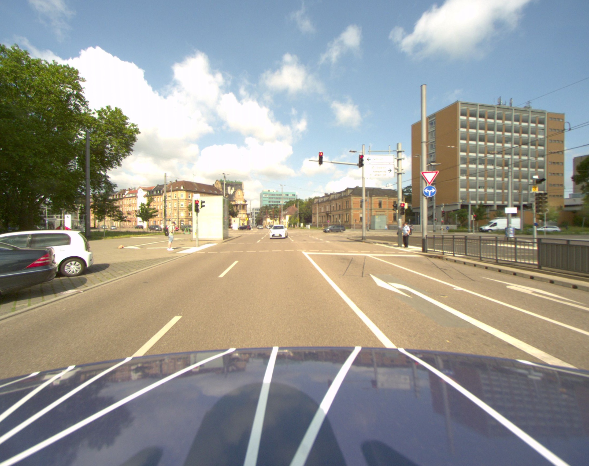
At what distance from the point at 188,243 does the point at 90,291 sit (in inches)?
597

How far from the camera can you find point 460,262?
10.9 metres

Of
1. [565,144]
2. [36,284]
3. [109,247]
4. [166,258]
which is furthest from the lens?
[565,144]

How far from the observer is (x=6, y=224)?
111 feet

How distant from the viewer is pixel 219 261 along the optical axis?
10758mm

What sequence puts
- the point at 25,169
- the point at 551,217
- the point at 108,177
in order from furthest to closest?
the point at 551,217, the point at 108,177, the point at 25,169

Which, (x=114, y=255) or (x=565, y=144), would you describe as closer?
(x=114, y=255)

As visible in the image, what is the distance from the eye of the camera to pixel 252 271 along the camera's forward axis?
840 centimetres

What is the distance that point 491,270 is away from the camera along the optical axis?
9109 mm

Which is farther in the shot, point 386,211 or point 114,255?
point 386,211

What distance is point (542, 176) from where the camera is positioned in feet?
274

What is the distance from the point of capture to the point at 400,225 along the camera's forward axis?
67.5 m

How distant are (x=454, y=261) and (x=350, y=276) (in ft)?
21.6

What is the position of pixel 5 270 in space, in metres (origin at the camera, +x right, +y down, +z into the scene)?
(-5.60, 0.73, 4.31)

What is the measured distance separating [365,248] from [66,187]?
27544 mm

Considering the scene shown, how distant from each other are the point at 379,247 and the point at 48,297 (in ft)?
54.7

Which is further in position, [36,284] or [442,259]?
[442,259]

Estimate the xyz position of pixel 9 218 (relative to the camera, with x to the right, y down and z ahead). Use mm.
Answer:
(-44510, -2304, 34521)

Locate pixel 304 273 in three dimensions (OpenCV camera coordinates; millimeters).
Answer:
(289, 1318, 8070)

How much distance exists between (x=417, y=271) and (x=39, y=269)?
10687 mm

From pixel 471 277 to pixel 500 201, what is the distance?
296 feet

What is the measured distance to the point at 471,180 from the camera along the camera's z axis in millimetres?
75634

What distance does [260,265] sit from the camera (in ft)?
31.3
